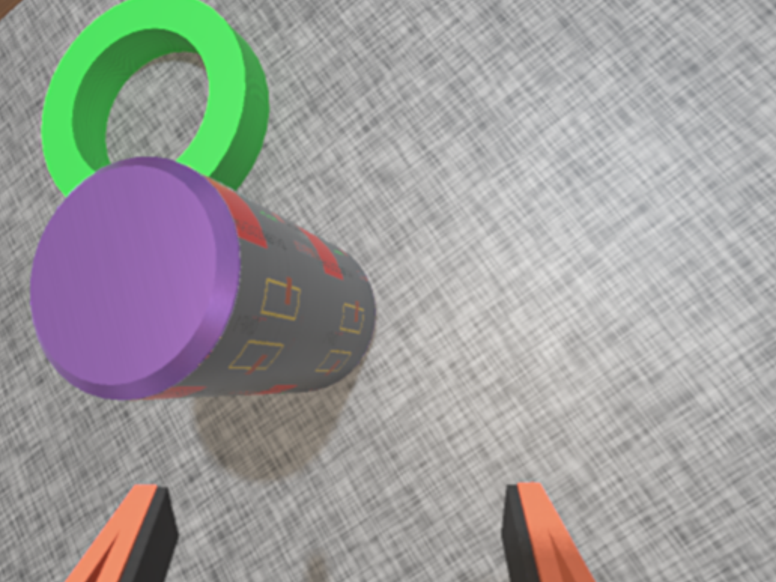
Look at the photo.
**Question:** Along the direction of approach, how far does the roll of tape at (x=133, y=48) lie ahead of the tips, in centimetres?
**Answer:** 23.8 centimetres

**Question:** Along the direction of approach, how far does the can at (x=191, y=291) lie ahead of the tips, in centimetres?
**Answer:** 4.3 centimetres

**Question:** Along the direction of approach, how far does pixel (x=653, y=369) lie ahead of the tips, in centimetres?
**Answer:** 9.5 centimetres

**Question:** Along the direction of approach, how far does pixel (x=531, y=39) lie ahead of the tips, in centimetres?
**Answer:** 19.1 centimetres

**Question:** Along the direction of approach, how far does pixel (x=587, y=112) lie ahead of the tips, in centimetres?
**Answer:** 16.4 centimetres

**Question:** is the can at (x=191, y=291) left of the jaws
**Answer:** yes

